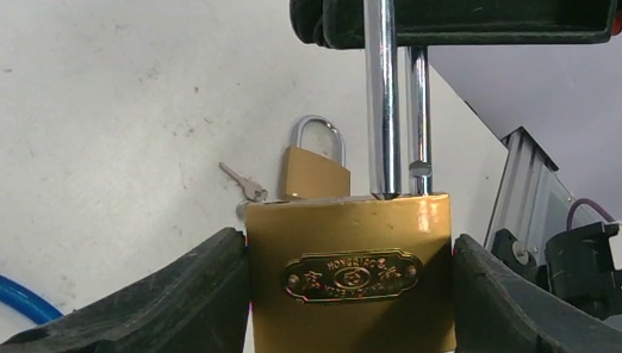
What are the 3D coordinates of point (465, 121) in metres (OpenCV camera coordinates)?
(0.207, -0.074, 0.672)

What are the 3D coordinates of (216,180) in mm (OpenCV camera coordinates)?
(-73, 3, 415)

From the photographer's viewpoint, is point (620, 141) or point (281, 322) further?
point (620, 141)

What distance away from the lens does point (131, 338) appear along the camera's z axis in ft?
0.252

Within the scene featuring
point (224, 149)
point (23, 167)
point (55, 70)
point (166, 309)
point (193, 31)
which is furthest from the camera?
point (193, 31)

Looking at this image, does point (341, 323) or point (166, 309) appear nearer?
point (166, 309)

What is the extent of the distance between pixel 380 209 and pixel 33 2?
36.2cm

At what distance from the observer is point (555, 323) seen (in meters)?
0.077

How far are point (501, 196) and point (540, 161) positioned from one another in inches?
5.77

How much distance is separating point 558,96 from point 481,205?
207mm

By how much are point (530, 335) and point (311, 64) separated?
1.600 feet

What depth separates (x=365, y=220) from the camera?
13.1cm

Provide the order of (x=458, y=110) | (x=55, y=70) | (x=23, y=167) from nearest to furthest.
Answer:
(x=23, y=167)
(x=55, y=70)
(x=458, y=110)

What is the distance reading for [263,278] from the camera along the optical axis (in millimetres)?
134

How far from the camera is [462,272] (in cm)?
11.6

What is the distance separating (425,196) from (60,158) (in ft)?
0.968

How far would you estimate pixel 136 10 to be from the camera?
44.0cm

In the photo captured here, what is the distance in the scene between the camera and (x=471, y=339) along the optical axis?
0.105 metres

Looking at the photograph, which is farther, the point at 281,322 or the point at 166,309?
the point at 281,322

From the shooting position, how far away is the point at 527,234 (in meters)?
0.642

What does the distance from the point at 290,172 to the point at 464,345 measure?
33.7 cm

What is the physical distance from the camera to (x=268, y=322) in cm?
13.5

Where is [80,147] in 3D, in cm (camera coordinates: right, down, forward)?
(-15.4, -2.0, 36.5)
